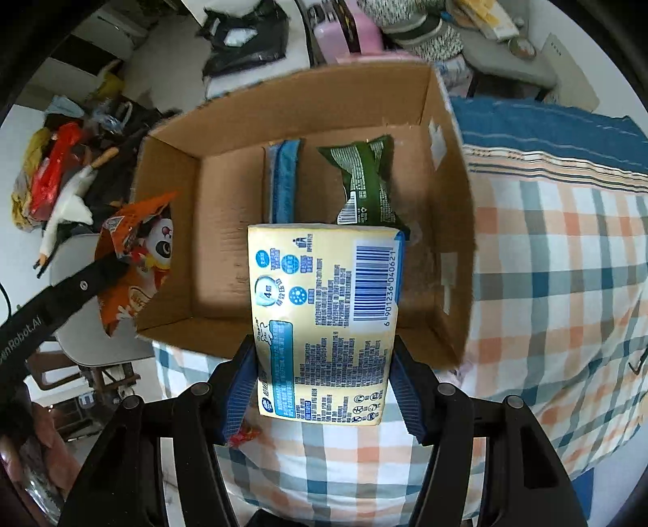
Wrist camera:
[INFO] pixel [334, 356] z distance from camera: 99 millimeters
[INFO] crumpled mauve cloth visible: 0
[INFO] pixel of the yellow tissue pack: [325, 309]
